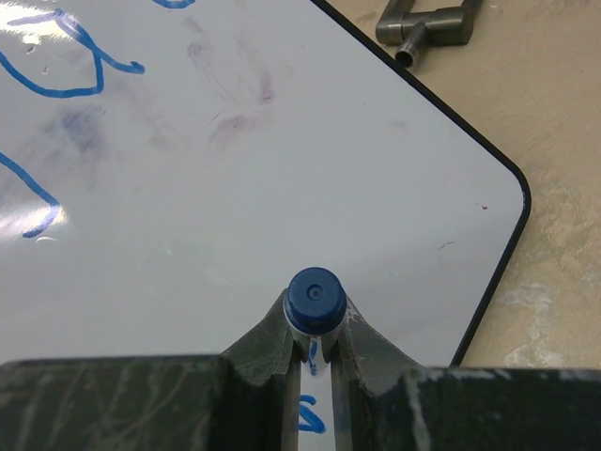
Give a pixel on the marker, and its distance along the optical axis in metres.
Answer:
(315,295), 0.107 metres

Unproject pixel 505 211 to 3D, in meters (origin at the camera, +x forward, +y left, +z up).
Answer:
(0.246, -0.127, 0.008)

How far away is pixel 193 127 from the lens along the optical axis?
197 mm

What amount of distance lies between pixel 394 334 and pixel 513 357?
0.082 metres

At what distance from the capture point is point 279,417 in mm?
63

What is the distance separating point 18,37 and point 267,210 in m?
0.131

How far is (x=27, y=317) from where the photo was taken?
0.173 metres

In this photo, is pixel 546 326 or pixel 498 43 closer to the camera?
pixel 546 326

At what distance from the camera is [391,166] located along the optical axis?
22.6 centimetres

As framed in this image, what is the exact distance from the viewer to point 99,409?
0.033 m

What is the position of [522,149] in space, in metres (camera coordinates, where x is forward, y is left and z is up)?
(0.288, -0.162, 0.055)

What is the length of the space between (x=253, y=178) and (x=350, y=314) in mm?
111

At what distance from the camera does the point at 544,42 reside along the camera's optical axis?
0.324m

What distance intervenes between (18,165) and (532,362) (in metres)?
0.274

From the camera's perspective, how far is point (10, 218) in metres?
0.173

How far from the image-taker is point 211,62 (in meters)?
0.204

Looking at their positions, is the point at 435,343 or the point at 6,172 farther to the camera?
the point at 435,343

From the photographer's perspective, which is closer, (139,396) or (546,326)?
(139,396)
